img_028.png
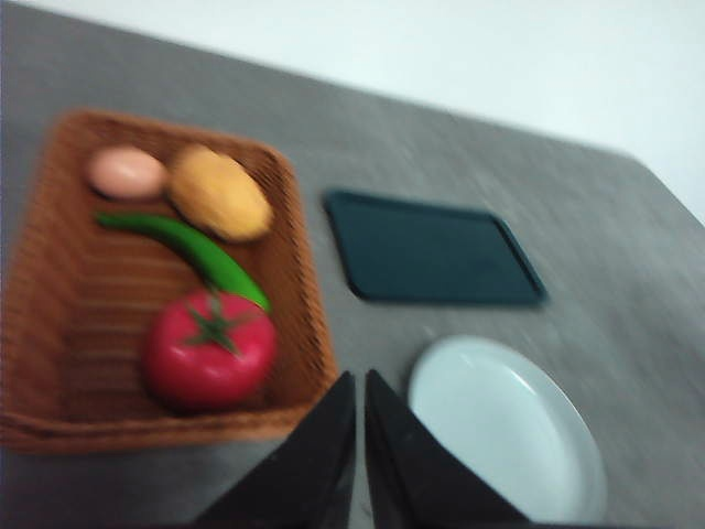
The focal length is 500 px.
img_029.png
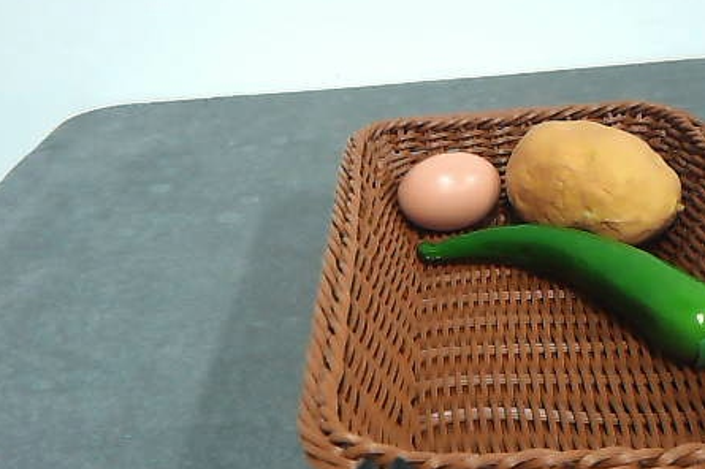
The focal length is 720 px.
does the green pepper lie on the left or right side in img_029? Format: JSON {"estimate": "right"}
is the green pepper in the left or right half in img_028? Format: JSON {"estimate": "left"}
